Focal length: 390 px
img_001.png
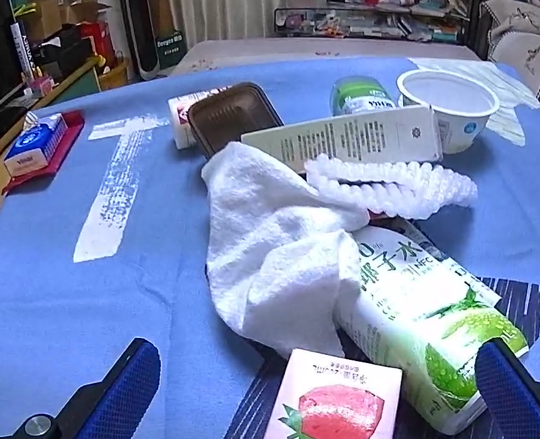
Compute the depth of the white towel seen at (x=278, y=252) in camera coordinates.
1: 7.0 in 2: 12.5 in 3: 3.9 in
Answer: 1: 7.0 in
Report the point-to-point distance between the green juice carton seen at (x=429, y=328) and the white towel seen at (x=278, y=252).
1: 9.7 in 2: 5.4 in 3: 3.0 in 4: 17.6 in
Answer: 3: 3.0 in
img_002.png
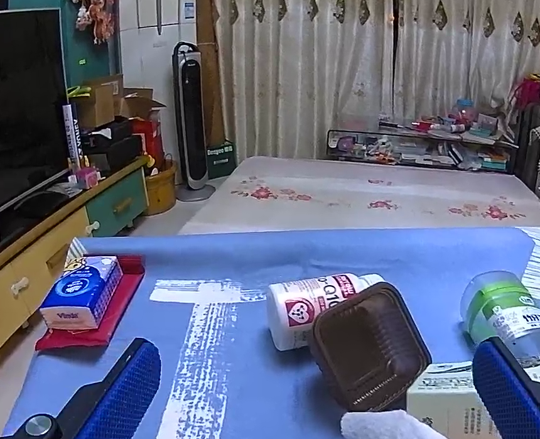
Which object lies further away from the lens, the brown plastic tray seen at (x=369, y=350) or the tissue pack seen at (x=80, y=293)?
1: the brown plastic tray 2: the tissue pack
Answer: 2: the tissue pack
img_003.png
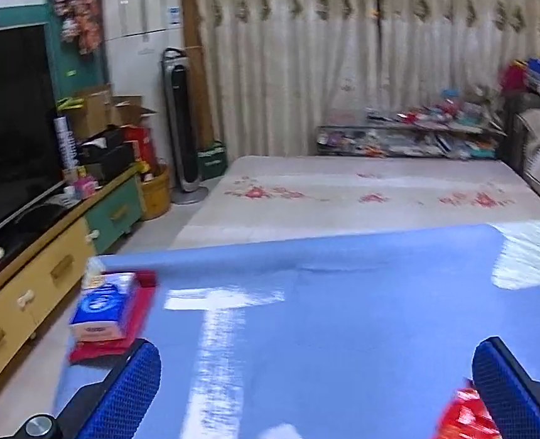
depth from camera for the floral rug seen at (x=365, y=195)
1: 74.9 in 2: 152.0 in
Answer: 1: 74.9 in
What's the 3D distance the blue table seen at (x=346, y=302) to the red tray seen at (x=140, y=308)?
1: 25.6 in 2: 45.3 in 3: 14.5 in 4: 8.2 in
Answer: 4: 8.2 in
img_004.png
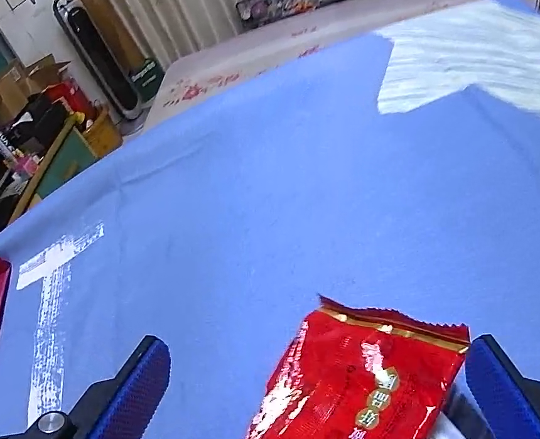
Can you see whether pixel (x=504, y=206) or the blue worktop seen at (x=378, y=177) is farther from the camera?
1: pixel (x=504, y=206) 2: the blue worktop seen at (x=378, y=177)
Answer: 2: the blue worktop seen at (x=378, y=177)
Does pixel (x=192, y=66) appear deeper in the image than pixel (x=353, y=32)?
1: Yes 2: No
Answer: 1: Yes
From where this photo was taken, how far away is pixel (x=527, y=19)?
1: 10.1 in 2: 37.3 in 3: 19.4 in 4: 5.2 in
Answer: 1: 10.1 in
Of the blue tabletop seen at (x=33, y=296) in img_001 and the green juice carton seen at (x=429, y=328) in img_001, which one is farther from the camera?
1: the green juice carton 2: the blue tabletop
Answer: 2: the blue tabletop
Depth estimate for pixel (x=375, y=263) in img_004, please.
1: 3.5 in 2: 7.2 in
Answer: 2: 7.2 in
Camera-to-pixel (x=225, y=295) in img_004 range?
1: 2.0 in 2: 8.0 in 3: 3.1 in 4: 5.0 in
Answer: 2: 8.0 in
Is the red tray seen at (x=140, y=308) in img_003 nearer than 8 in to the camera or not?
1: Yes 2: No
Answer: 2: No
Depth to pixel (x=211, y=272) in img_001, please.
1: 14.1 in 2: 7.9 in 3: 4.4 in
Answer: 2: 7.9 in
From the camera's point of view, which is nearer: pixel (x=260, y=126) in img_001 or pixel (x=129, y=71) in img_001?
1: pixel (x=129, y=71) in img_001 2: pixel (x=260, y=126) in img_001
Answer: 2: pixel (x=260, y=126) in img_001
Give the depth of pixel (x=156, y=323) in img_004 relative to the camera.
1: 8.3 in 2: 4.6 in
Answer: 1: 8.3 in
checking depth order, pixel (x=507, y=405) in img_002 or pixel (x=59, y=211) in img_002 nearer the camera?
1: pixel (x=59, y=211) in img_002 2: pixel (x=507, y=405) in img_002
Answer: 2: pixel (x=507, y=405) in img_002
